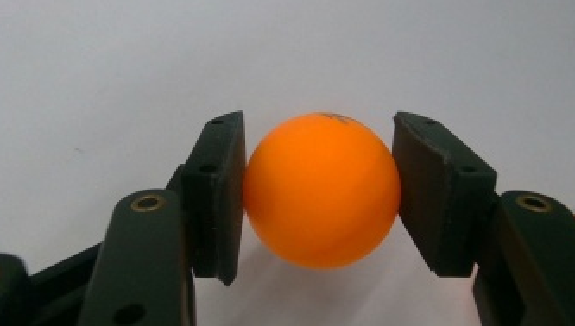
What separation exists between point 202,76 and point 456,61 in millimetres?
126

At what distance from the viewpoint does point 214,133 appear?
100 mm

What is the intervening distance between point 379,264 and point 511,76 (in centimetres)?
12.7

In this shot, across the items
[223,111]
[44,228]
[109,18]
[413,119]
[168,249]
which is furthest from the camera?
[109,18]

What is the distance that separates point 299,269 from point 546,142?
0.130m

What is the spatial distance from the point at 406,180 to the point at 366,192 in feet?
0.067

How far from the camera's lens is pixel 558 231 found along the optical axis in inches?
2.63

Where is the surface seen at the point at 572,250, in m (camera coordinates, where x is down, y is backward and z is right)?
(0.015, -0.062, 0.049)

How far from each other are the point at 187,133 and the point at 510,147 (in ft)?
0.461

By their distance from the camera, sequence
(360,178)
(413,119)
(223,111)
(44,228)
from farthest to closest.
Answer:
(223,111), (44,228), (413,119), (360,178)

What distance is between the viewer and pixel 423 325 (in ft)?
0.403

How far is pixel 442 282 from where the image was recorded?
0.430 ft

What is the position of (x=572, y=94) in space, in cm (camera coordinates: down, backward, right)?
(-3.5, -18.6, 14.4)

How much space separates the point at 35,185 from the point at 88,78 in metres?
0.051

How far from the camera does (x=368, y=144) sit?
90mm

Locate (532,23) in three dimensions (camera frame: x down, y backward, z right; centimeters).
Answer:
(-8.0, -21.2, 14.0)

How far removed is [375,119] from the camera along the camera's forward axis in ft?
0.540

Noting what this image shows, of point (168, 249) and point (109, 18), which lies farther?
point (109, 18)

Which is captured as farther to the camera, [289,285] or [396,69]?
[396,69]

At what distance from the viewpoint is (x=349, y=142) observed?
3.47 inches

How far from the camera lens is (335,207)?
0.085 metres

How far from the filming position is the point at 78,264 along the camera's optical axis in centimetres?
7.4
